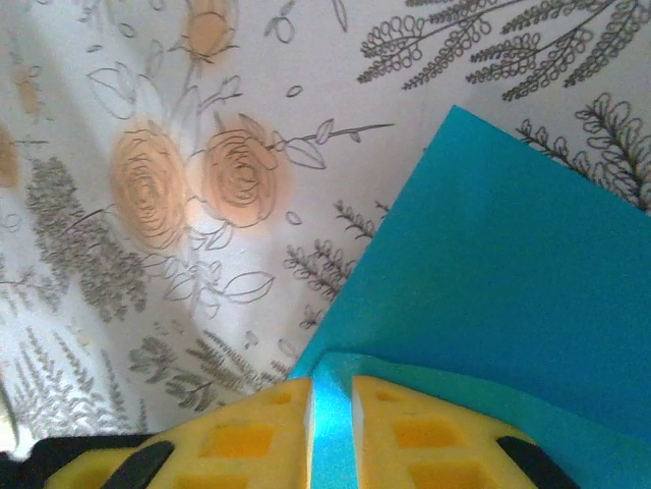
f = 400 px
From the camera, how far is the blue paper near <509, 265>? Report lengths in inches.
Roughly 2.8 in.
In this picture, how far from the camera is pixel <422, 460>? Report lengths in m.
0.058 m, roughly.
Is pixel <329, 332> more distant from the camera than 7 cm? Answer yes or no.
yes
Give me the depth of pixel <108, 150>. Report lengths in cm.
Somewhere near 13.6 cm.
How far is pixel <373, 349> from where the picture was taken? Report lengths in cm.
Its depth is about 8.9 cm.
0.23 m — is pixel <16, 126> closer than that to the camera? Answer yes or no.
yes
